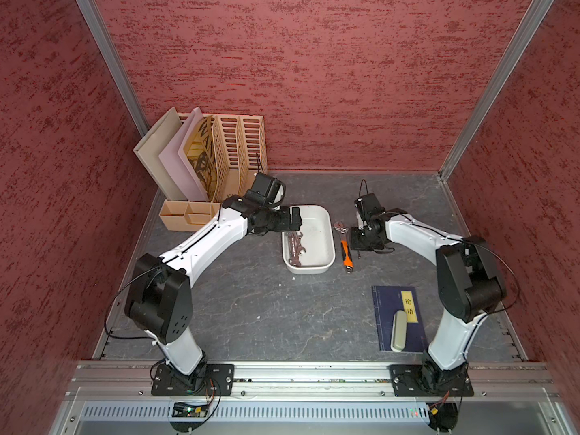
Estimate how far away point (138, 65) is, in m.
0.92
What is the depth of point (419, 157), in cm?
121.2
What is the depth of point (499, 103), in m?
0.96
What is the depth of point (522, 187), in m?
0.86
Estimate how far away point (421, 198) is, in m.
1.15
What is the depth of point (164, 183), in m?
0.96
